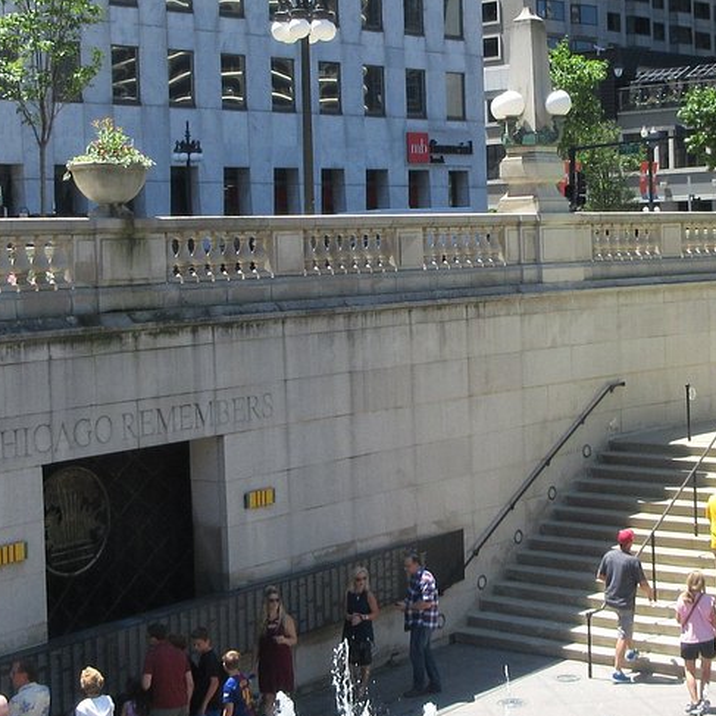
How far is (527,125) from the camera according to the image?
22141 mm

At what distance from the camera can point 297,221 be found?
59.8 ft

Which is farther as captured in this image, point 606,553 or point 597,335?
point 597,335

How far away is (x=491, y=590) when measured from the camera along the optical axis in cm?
2068

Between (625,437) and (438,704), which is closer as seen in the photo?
(438,704)

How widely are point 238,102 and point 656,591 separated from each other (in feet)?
102

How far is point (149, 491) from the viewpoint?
17346 millimetres

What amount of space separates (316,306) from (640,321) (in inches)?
281

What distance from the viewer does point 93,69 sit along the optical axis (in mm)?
32069

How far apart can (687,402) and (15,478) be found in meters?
12.0

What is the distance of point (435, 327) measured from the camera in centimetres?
2011

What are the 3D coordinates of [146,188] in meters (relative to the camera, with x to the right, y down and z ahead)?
(-5.96, -4.79, 44.47)

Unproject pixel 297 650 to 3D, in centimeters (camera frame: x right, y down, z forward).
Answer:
(-68, 333, 1816)

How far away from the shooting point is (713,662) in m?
17.5

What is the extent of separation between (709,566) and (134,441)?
24.6 ft

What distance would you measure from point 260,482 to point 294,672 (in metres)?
2.14

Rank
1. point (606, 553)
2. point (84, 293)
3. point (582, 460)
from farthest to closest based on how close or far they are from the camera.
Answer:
point (582, 460), point (606, 553), point (84, 293)

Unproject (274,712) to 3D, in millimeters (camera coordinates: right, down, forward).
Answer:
(-834, 3559, 16077)

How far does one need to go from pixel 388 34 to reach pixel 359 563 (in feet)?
118

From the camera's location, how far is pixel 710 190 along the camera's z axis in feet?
241

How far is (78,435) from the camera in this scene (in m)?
15.8

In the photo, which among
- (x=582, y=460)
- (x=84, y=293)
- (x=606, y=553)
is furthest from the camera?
(x=582, y=460)
